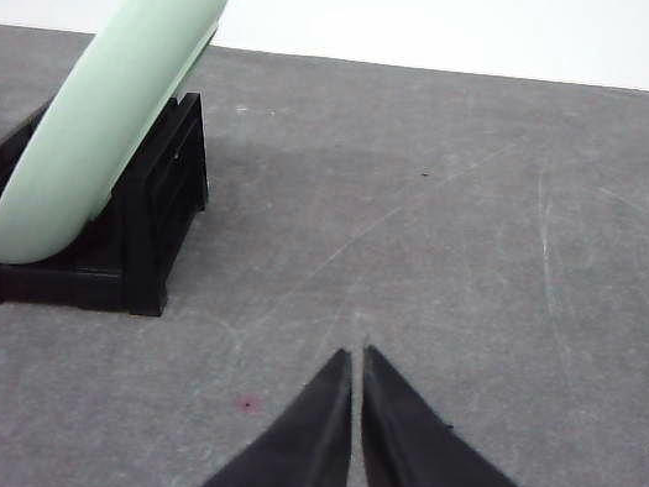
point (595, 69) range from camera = 26.5 inches
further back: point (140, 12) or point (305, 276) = Point (305, 276)
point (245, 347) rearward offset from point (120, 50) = 3.1 inches
